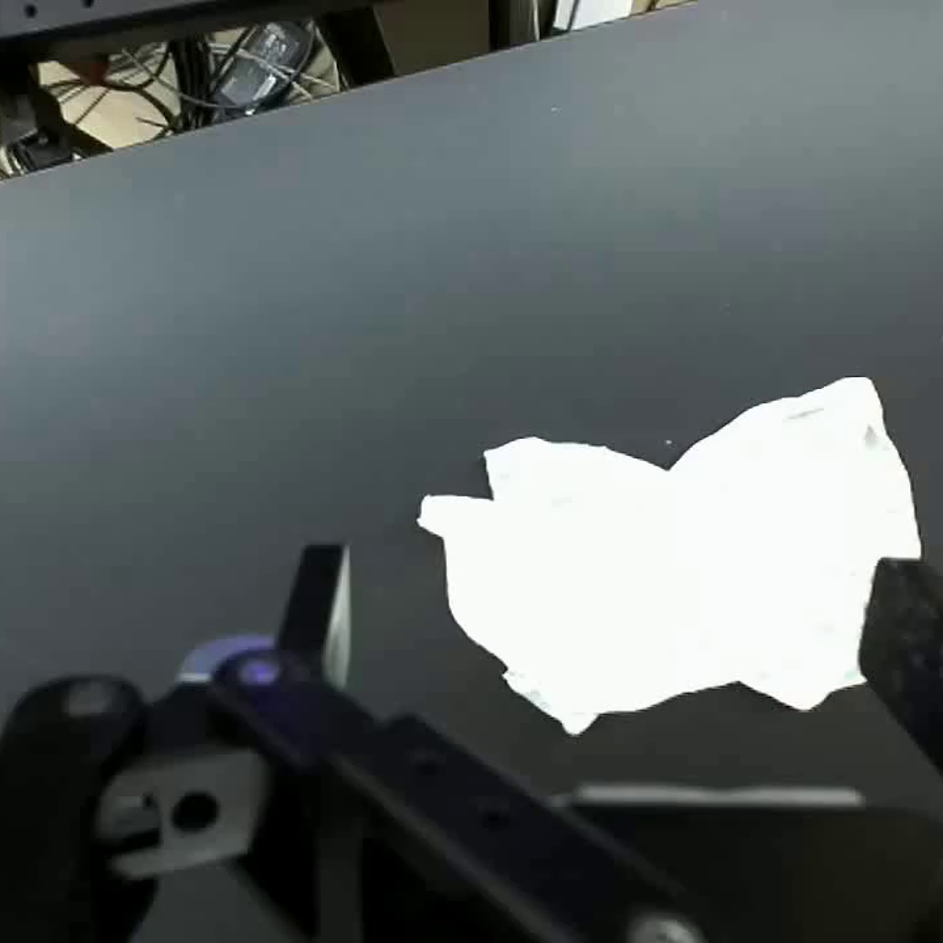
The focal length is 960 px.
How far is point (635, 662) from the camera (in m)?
0.51
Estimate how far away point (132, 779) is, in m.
0.10
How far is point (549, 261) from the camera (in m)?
0.49
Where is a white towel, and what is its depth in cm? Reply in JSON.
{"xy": [688, 565], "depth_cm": 50.0}
